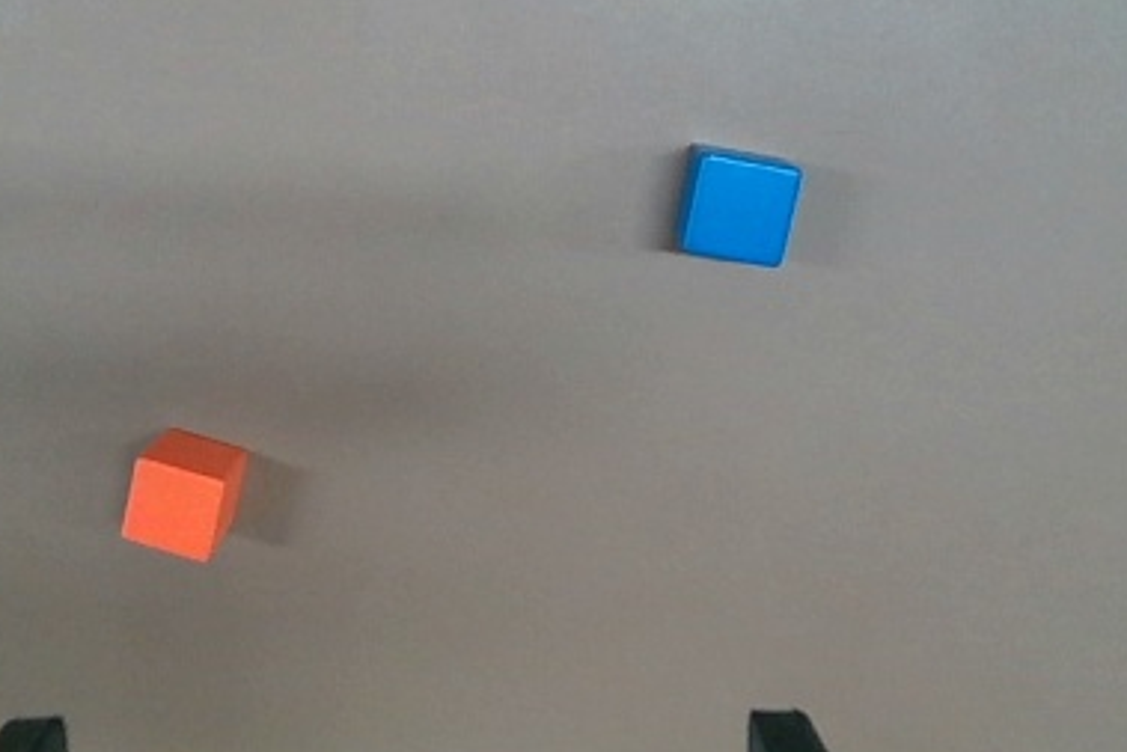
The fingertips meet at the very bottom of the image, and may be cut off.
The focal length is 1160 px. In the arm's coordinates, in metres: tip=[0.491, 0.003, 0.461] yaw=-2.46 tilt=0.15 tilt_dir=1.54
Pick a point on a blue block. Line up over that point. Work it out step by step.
Blue block: at (738, 197)
Where the gripper would land: (543, 225)
Offset right in the picture ~ 0.097 m
Offset up in the picture ~ 0.021 m
Picture right, in the arm's axes = (cos(yaw), sin(yaw)) = (cos(-2.46), sin(-2.46)) = (-0.777, -0.630)
Picture up, in the arm's axes = (-sin(yaw), cos(yaw)) = (0.630, -0.777)
Move = offset right * picture right + offset up * picture up = 0.097 * (-0.777, -0.630) + 0.021 * (0.630, -0.777) = (-0.062, -0.077) m
New position = tip + move = (0.491, 0.003) + (-0.062, -0.077) = (0.429, -0.074) m
Distance to move = sqrt((-0.062)**2 + (-0.077)**2) = 0.099 m
Lined up before moving (within 0.02 m)? 0.099 >= 0.02, so no
